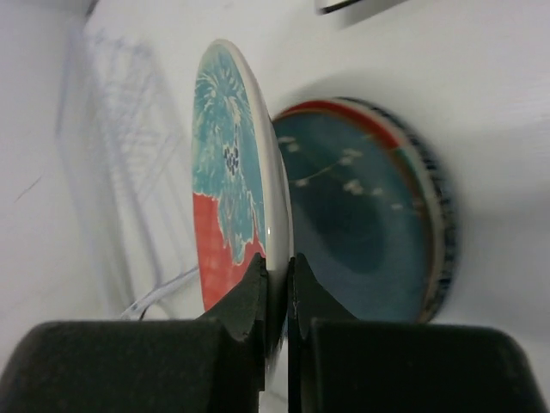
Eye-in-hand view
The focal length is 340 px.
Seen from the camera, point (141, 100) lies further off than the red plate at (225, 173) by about 34.9 cm.
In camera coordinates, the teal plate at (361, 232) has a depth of 26.1 cm.
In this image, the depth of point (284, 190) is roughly 12.6 cm.
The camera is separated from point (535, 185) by 19.6 cm.
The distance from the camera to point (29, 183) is 77.8 cm.
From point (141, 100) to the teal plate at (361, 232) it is 50.9 cm.
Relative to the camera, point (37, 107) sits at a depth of 79.1 cm.
